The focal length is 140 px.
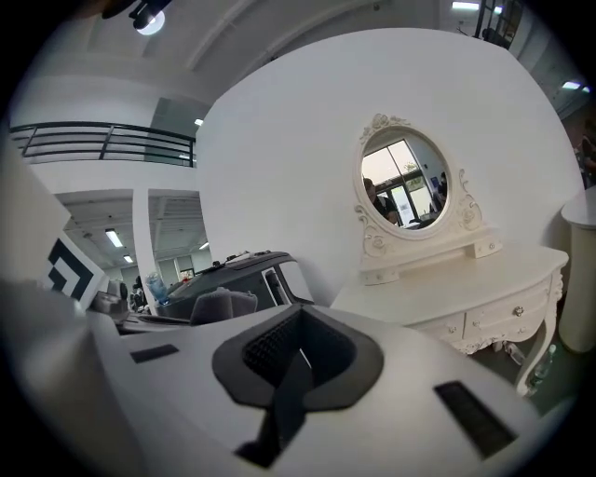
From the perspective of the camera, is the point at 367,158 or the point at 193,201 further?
the point at 193,201

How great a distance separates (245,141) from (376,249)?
4.684 ft

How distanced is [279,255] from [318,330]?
2.101 feet

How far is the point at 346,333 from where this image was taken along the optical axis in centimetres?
6.6

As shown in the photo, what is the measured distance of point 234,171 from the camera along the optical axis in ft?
4.14

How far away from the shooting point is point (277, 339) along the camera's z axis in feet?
0.25

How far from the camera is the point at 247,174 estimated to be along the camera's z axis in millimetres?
1159

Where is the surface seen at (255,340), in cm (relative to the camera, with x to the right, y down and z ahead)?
(-2.4, 5.5, 6.2)

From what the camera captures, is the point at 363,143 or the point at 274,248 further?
the point at 274,248

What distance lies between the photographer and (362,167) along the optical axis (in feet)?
2.32

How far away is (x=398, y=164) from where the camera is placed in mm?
637

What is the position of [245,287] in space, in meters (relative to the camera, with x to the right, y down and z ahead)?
(-0.197, 0.177, 0.454)

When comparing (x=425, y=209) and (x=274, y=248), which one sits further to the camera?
(x=274, y=248)

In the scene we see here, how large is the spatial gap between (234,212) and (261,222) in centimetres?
41.4

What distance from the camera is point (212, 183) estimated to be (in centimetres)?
153.5

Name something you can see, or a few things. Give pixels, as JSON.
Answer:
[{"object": "tabletop", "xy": [447, 279]}]

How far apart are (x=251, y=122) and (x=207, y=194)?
1.11m

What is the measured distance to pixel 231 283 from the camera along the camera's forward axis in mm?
421
